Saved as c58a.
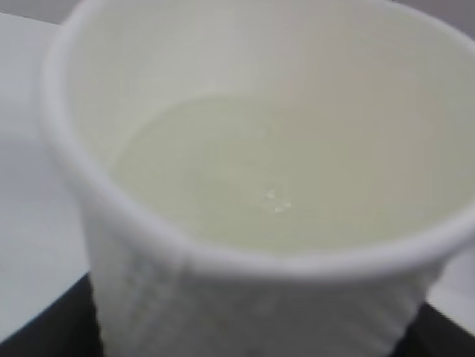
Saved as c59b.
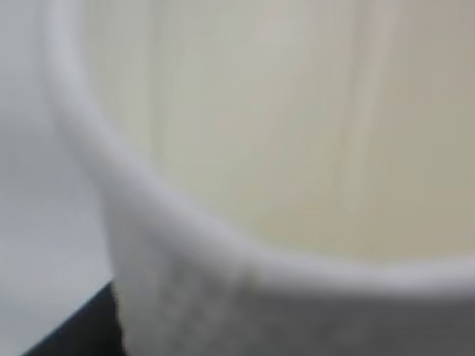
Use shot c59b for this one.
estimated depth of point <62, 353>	9.2 centimeters
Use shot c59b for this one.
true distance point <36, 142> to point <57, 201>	4.4 centimeters
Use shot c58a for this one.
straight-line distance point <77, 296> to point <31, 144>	25.8 centimeters
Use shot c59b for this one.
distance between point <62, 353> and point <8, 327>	17.2 centimeters
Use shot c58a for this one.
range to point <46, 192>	29.4 centimeters
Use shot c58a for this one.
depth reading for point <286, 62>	11.2 centimeters
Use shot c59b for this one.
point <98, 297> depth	10.7 centimeters
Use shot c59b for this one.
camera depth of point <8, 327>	25.1 centimeters
